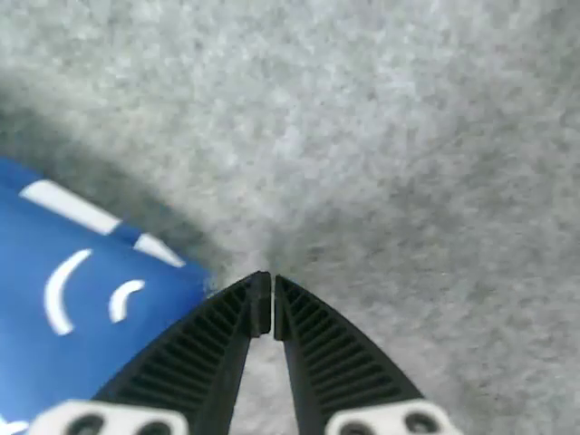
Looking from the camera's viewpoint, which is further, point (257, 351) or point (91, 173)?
point (257, 351)

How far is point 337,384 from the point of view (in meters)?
0.086

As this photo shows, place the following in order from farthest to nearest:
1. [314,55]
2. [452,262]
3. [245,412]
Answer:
1. [245,412]
2. [452,262]
3. [314,55]

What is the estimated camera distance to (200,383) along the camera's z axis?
85mm

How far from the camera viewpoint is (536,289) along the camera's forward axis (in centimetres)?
12.8

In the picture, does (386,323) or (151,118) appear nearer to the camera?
(151,118)

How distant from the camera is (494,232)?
121 mm

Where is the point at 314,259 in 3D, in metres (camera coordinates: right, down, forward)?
(0.005, 0.013, 0.123)

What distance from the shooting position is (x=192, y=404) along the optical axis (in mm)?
79

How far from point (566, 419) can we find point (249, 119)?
0.155m

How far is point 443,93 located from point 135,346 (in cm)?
10.2

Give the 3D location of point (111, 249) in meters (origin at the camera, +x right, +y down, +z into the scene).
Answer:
(-0.047, 0.008, 0.103)

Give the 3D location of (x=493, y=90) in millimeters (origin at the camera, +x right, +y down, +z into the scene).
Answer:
(50, -33, 106)

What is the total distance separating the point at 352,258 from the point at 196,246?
0.153ft

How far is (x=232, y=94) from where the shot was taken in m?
0.105

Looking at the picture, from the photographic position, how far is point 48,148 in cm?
10.9

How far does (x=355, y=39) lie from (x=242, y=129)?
0.036m

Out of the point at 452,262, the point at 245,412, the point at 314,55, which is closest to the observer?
the point at 314,55

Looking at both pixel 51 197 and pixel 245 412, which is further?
pixel 245 412

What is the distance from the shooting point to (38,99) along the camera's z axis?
0.104m

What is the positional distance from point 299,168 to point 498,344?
90 mm

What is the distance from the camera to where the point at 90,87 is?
104 mm

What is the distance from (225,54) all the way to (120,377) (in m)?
0.077
